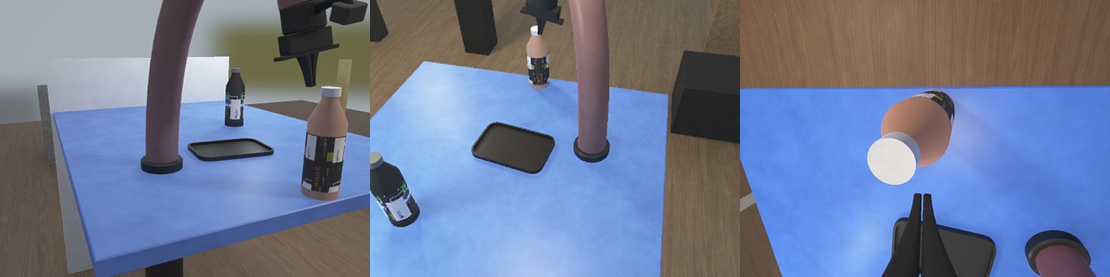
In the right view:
Measured from the camera, the closer of the bottle at pixel (919, 124) and the tray at pixel (959, 249) is the bottle.
Comparing the surface at (789, 45) and the surface at (869, 248), the more distant object is the surface at (789, 45).
The surface at (944, 127) sits 14.7 cm from the camera.
The distance between the lens and the surface at (849, 84) is 109.3 cm.
In the comparison between the surface at (750, 250) and the surface at (777, 8), the closer to the camera is the surface at (777, 8).
The tray at pixel (959, 249) and the surface at (944, 127) sit about 30.2 cm from each other.
In this image, the depth of the surface at (830, 33) is roughly 102.1 cm.
